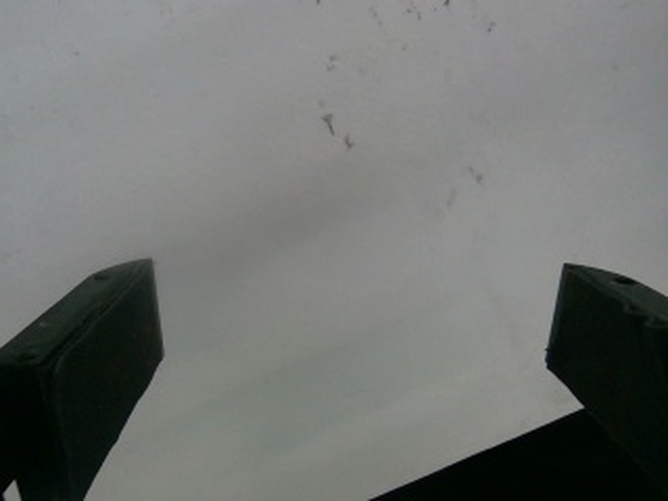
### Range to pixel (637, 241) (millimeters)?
195 millimeters.

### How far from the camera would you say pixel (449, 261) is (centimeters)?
18.6 centimeters.

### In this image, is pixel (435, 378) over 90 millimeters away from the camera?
Yep.

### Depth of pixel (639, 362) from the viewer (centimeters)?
7.4 centimeters.

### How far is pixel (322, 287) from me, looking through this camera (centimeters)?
18.1 centimeters.

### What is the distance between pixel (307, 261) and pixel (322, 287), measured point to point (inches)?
0.5 inches.

